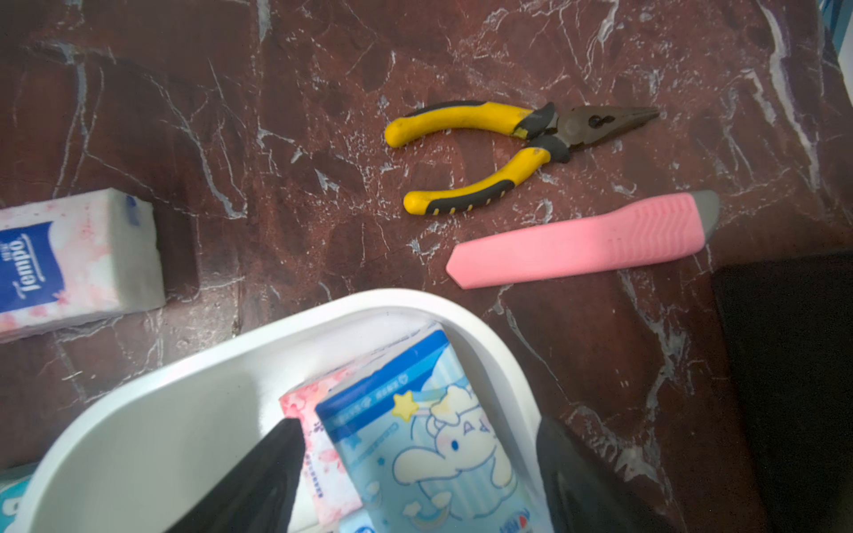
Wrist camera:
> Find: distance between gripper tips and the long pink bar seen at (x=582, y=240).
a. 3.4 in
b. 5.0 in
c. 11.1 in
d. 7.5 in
b
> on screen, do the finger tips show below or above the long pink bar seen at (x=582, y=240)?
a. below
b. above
a
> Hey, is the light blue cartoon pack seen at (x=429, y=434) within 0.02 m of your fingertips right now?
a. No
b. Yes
b
